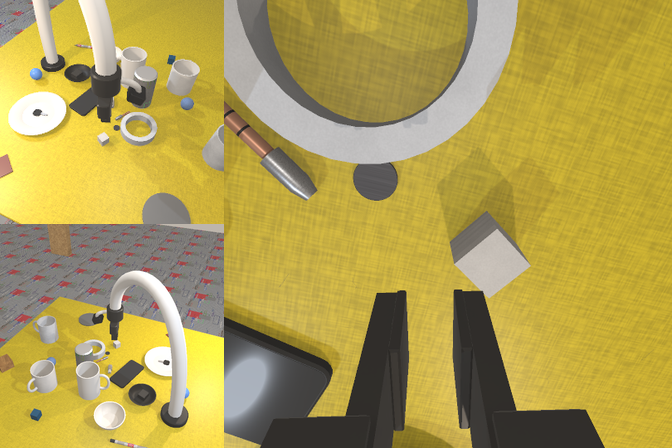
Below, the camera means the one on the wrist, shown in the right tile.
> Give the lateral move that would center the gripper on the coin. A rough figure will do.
The lateral offset of the coin from the gripper fingertips is 2 centimeters to the left.
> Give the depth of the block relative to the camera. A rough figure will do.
The range from the camera to the block is 14 centimeters.
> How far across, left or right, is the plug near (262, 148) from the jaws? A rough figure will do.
Centering the tool tip on the plug near (262, 148) calls for a sideways translation of 7 centimeters to the left.
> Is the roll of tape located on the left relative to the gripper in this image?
yes
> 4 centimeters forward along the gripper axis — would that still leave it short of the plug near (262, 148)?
yes
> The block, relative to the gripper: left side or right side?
To bring the tool in line with the block, nudge it right.
